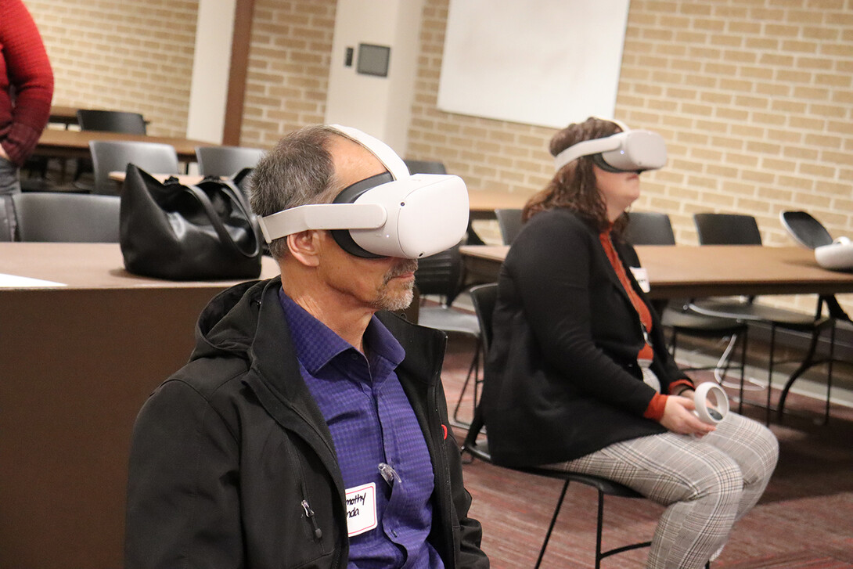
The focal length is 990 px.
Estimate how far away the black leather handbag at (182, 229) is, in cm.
236.7
